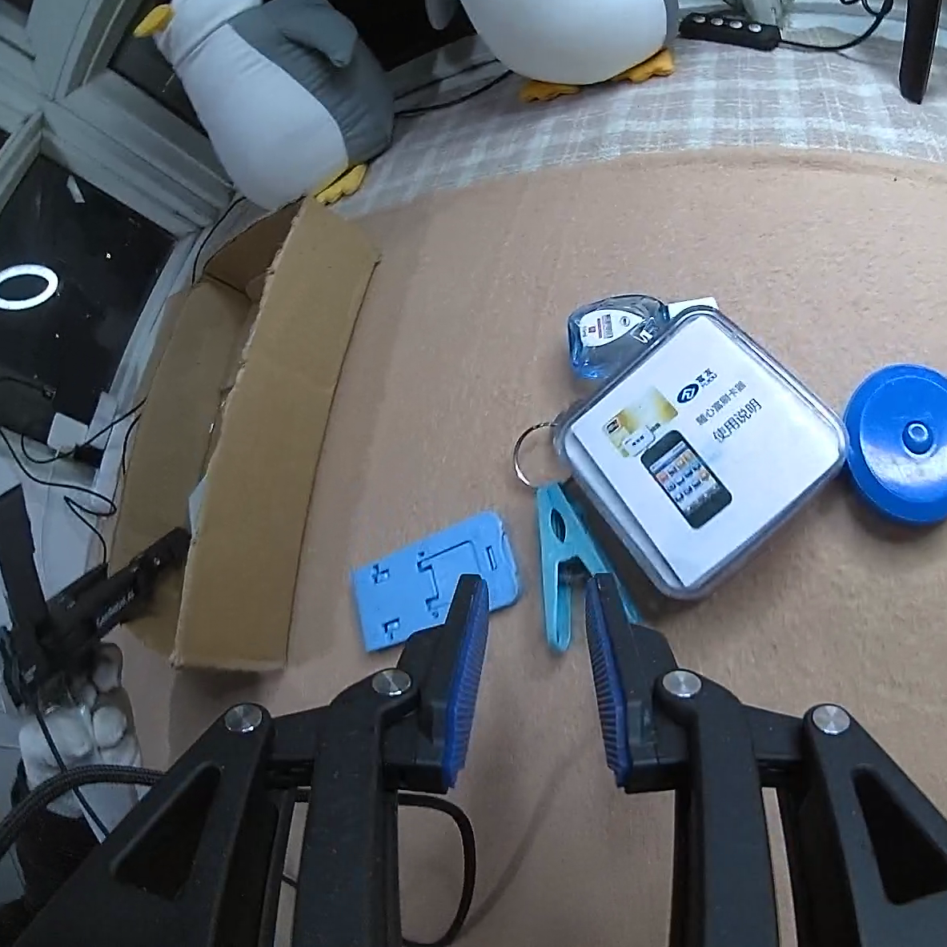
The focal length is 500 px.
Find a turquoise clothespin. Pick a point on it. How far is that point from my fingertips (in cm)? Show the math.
Where the fingertips would meet: at (540, 598), depth ~ 12.9 cm
Turquoise clothespin: at (571, 555), depth ~ 15.8 cm
Ahead = object depth - fingertip depth = 15.8 - 12.9 = 2.9 cm
Right of the fingertips ~ 1.0 cm
Down from the fingertips ~ -0.6 cm
Distance = sqrt(ahead**2 + right**2 + down**2) = sqrt(2.9**2 + 1.0**2 + (-0.6)**2) = 3.1 cm
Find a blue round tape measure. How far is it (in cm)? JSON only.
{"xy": [913, 424], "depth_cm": 11.5}
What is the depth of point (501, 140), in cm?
26.8
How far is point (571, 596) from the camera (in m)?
0.164
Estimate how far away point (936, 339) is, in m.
0.126
